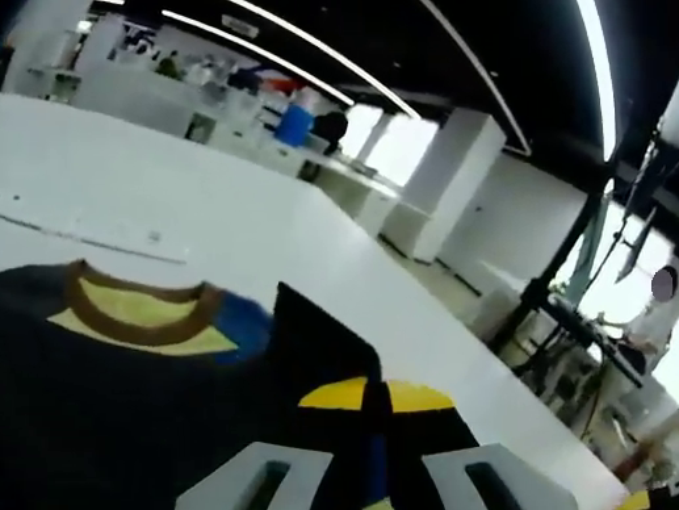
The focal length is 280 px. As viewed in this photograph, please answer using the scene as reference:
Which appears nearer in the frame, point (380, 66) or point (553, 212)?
point (553, 212)

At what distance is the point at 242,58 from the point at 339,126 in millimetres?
3387

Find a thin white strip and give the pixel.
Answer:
[72,222]

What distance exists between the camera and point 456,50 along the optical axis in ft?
8.498

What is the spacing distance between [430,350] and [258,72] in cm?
653.5

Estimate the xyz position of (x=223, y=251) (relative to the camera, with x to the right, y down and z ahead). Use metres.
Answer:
(-0.132, -0.004, 0.298)

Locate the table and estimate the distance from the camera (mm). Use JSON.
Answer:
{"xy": [231, 235], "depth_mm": 341}

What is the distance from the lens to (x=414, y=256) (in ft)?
13.342

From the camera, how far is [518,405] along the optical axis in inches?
11.09

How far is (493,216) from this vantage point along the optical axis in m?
4.221

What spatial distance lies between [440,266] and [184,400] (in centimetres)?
494.7

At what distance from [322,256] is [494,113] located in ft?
14.826

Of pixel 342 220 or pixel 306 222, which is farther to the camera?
pixel 342 220

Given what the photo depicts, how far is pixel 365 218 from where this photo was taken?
9.519 ft

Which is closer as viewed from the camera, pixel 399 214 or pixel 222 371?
pixel 222 371

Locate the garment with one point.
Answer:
(99, 400)

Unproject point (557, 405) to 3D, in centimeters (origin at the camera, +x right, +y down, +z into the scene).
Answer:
(149.4, 107.1, 129.0)

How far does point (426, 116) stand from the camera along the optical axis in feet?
16.441

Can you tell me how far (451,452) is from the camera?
0.054 m

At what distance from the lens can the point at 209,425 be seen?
12.1 centimetres

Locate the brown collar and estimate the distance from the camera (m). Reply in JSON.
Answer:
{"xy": [141, 310], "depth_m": 0.160}
